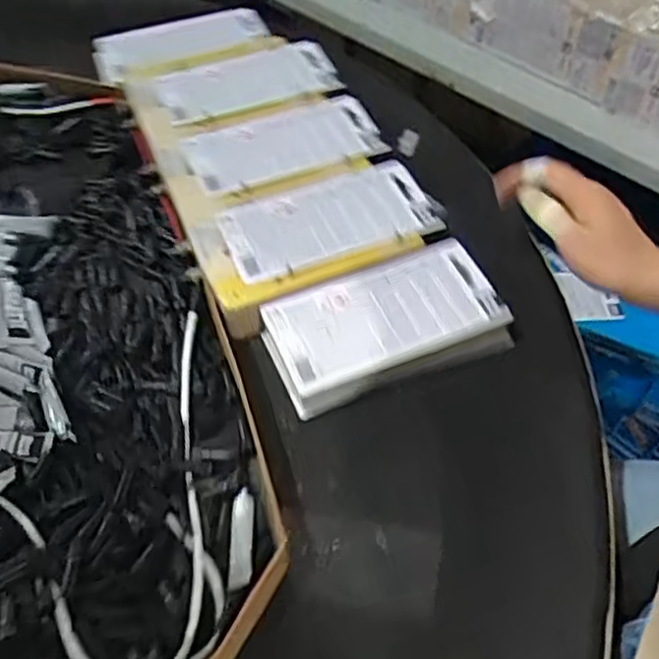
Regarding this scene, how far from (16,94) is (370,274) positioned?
0.47 meters

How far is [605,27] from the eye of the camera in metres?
0.66

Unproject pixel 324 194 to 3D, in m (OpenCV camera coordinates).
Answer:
(-0.005, -0.116, 0.609)

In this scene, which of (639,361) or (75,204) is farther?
(639,361)

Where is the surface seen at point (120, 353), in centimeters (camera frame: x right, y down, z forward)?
(-15.7, 1.8, 53.8)

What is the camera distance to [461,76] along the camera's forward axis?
2.615 ft

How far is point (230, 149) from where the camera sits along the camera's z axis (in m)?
0.67

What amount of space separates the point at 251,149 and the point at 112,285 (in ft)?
0.62

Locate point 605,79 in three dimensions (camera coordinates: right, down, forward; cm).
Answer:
(27.6, -25.0, 69.7)

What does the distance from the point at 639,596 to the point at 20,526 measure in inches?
15.72

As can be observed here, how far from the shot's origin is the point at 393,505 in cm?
47.8

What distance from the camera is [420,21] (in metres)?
0.83

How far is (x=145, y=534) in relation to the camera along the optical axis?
0.45 metres

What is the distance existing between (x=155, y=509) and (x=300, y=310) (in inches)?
6.78

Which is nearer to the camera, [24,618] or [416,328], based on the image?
[24,618]

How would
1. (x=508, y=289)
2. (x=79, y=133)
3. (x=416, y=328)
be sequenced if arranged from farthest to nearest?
(x=79, y=133), (x=508, y=289), (x=416, y=328)

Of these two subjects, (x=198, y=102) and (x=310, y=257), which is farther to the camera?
(x=198, y=102)

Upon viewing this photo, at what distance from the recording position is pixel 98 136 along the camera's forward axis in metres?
0.73

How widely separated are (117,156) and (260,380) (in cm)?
32.2

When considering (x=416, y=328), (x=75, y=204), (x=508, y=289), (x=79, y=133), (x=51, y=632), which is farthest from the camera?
(x=79, y=133)

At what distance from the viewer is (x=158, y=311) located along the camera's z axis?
0.57 meters

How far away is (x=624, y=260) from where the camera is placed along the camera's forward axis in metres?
0.49

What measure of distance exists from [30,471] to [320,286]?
0.779 ft
